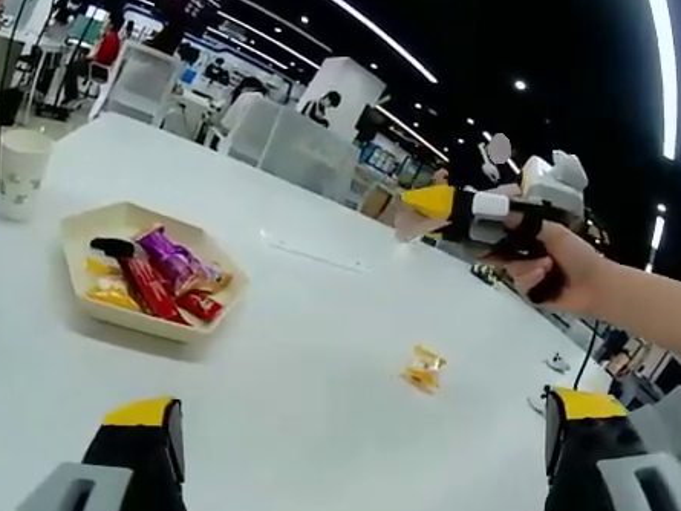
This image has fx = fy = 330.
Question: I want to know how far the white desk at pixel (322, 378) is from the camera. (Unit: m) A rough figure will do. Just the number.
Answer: 0.32

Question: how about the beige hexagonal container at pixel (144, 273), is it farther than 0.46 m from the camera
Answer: no

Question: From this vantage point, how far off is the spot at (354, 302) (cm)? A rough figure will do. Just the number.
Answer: 54

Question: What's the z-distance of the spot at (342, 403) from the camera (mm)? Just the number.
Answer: 300

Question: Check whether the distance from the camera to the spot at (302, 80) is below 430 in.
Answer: yes

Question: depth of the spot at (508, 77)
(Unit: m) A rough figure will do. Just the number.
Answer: 3.20

